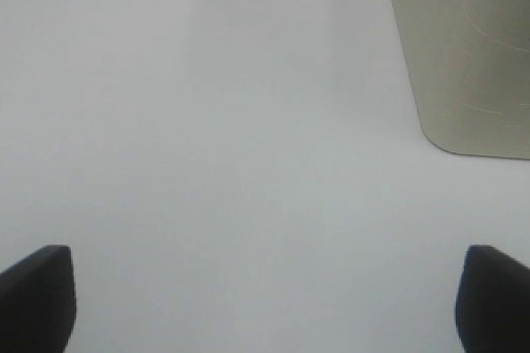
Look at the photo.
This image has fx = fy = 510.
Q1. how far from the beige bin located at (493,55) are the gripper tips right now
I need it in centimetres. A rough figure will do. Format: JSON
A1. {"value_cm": 33}

